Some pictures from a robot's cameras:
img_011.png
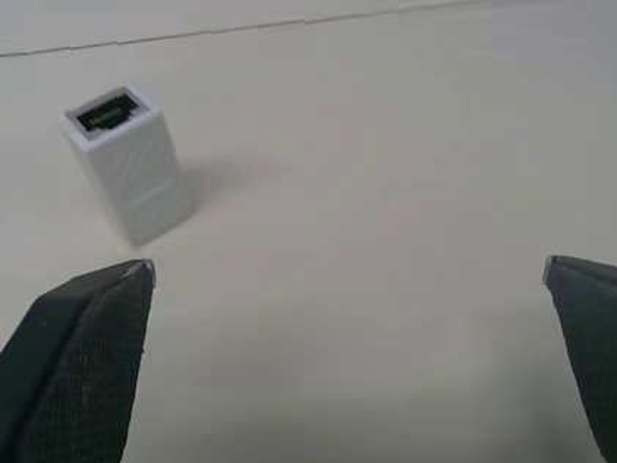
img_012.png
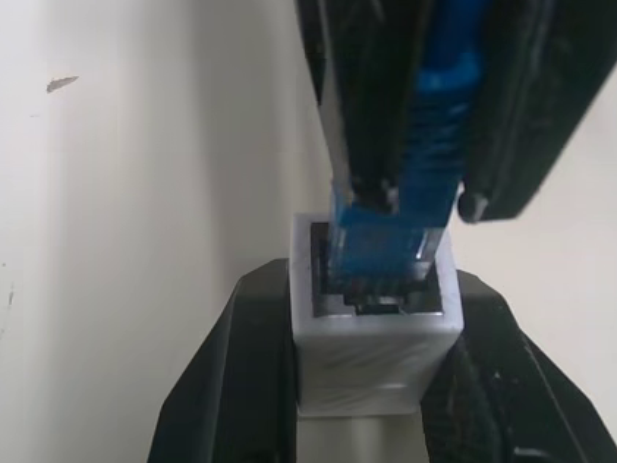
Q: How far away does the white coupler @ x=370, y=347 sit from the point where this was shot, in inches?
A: about 3 inches
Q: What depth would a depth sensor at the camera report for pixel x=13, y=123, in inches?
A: about 5 inches
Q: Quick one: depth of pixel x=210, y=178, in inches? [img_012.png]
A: about 5 inches
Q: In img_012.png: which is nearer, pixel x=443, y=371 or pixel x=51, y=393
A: pixel x=443, y=371
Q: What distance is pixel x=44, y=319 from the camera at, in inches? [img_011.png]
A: about 3 inches
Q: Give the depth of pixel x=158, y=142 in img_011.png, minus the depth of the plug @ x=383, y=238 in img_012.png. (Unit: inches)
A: 3 inches
